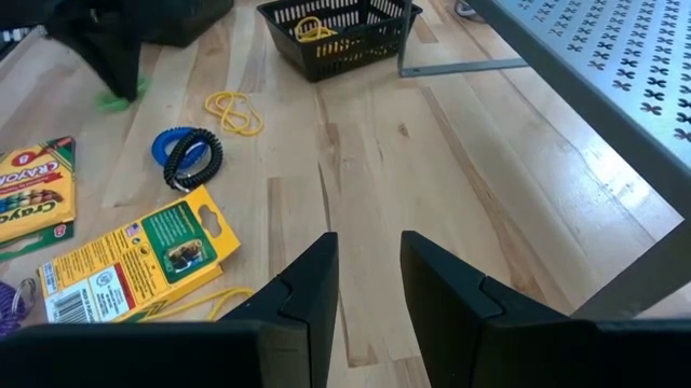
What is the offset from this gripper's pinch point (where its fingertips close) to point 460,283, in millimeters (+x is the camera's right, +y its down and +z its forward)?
(13, 0, -37)

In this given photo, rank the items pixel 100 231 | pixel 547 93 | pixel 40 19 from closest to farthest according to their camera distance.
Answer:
1. pixel 100 231
2. pixel 40 19
3. pixel 547 93

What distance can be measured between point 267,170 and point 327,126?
0.077 metres

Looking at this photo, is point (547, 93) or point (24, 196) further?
point (547, 93)

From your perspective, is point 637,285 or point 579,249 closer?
point 637,285

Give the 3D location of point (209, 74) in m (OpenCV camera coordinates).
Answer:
(-0.152, -0.134, 0.399)

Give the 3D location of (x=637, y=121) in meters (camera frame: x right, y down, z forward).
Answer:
(0.107, -0.026, 0.126)

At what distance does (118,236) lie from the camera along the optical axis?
242 millimetres

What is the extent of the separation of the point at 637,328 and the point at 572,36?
18.1cm

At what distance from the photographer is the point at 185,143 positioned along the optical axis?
284mm

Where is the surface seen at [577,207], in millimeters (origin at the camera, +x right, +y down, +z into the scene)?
(181, 12, 270)

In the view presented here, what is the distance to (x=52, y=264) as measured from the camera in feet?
0.746

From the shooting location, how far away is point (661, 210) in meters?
0.267

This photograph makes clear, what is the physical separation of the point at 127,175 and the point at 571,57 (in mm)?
320

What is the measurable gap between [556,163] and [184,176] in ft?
1.034

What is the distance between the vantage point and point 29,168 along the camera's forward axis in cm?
28.4

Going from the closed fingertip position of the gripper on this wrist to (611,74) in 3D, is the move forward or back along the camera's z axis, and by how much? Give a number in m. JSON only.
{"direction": "forward", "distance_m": 0.037}

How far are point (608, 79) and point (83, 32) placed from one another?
0.383 m

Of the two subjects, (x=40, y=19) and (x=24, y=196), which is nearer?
(x=24, y=196)

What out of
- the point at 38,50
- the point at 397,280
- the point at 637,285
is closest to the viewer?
the point at 637,285

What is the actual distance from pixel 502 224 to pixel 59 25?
1.306 feet

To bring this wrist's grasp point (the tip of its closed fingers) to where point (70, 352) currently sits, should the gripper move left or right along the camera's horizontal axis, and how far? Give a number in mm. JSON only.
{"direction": "left", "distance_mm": 36}

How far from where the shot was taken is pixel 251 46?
17.36 inches

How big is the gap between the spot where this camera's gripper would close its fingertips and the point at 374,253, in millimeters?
138

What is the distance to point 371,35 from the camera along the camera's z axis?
0.377 m

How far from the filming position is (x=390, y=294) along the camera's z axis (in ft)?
0.737

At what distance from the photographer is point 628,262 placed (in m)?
0.239
